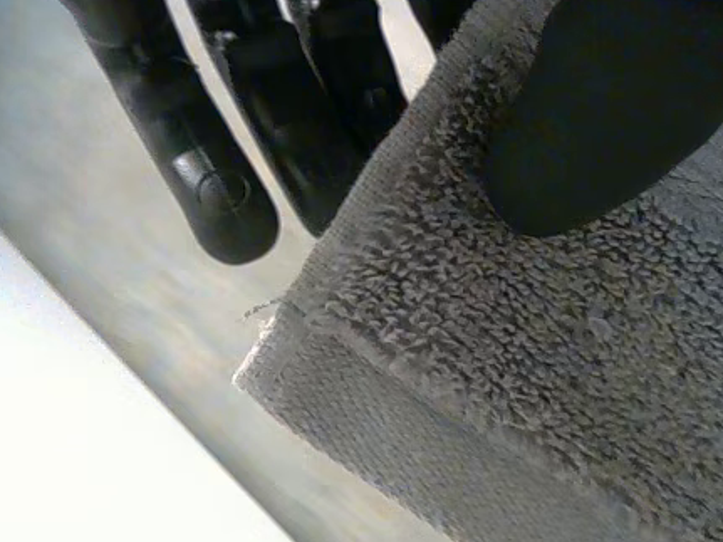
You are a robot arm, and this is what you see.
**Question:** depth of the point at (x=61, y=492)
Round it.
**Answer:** Roughly 58cm.

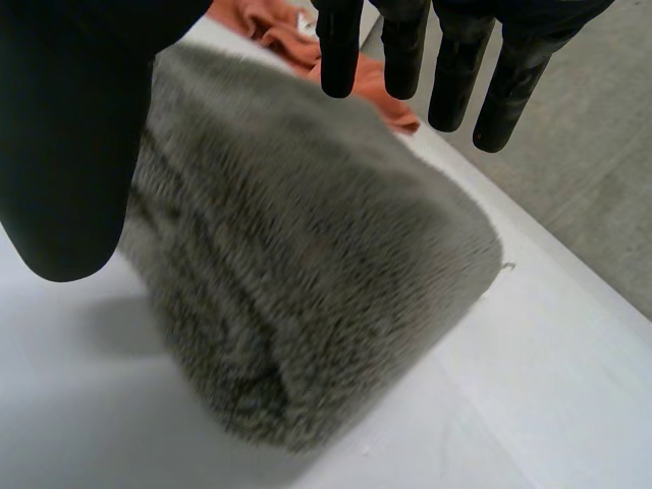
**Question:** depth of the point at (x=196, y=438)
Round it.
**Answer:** Roughly 11cm.

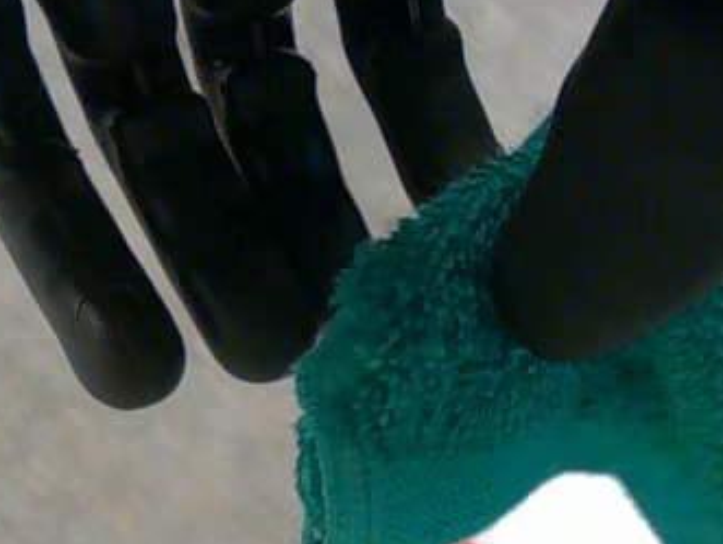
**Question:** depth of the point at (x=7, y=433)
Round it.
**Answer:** Roughly 67cm.

